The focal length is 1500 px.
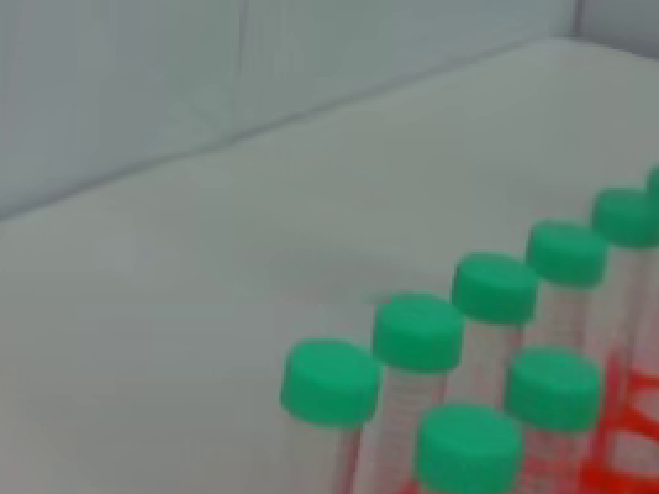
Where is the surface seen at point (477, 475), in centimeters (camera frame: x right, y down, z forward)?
(2.9, 4.5, 30.4)

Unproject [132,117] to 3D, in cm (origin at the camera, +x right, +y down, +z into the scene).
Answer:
(-9.3, -6.1, 70.6)

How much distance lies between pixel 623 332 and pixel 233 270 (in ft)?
0.76

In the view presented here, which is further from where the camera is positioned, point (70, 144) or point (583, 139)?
point (583, 139)

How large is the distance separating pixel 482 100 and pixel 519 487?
57.4 cm

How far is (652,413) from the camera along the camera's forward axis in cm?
47.2

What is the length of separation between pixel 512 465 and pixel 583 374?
0.04 metres

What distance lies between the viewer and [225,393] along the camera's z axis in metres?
0.54

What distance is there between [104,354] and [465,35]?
1.482ft

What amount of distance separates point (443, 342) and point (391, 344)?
1.2 cm

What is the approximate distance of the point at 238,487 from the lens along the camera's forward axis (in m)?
0.49

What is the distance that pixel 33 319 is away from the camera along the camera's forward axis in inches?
22.64

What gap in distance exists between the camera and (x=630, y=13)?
1034 millimetres

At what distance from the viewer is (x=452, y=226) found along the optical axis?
28.12 inches

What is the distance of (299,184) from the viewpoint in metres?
0.74

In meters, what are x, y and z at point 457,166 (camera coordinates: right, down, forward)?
(0.067, -0.042, 0.789)

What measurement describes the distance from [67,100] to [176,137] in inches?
3.37

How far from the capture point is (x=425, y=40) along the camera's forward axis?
906 mm

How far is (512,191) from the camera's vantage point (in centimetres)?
76.5
